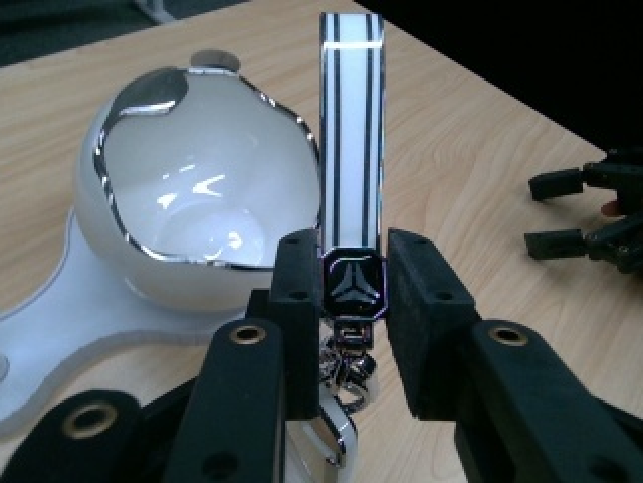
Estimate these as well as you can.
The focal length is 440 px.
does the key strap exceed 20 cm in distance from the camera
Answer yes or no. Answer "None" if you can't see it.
No.
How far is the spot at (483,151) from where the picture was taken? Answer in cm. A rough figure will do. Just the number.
43
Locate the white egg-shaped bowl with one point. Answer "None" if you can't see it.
(185,192)
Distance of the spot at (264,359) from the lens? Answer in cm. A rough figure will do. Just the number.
6
